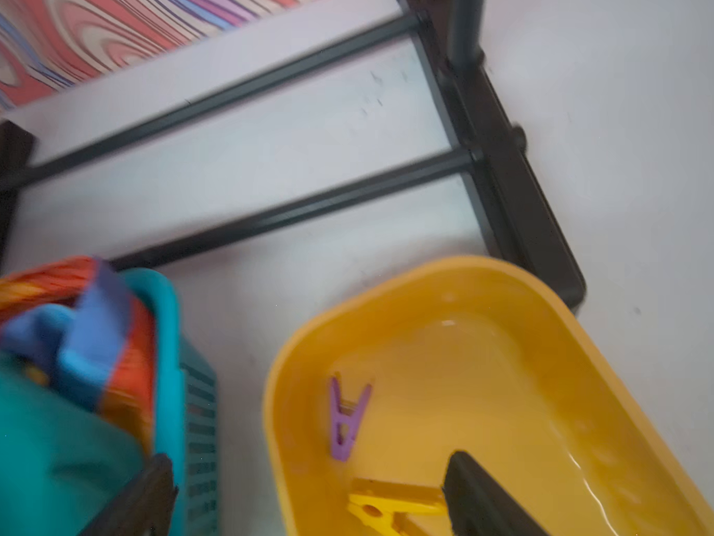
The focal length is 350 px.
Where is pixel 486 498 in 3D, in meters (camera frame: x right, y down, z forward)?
(0.027, 0.046, 0.079)

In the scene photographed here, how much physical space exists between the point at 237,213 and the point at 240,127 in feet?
0.34

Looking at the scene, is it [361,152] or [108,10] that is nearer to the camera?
[361,152]

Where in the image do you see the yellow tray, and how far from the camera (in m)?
(582, 372), 0.194 m

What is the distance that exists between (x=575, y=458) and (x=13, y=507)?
0.891 ft

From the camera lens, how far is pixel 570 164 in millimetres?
291

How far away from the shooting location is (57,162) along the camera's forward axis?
0.38 m

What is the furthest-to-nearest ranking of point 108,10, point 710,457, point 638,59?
point 108,10 > point 638,59 > point 710,457

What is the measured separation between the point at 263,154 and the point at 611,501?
1.173ft

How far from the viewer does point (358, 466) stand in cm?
23.1

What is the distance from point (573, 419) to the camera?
0.697 ft

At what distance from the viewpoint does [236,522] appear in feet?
0.76

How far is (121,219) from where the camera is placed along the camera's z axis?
36.2cm

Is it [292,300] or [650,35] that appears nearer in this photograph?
[292,300]

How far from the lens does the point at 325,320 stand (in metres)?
0.21

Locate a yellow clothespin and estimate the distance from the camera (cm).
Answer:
(399, 519), 21.5 cm

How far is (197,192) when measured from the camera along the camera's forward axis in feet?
1.17

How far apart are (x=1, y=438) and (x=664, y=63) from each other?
474 millimetres

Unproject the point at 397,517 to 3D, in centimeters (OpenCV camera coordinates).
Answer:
(2.2, 14.1, 21.4)

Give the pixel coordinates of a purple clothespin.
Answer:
(346,422)
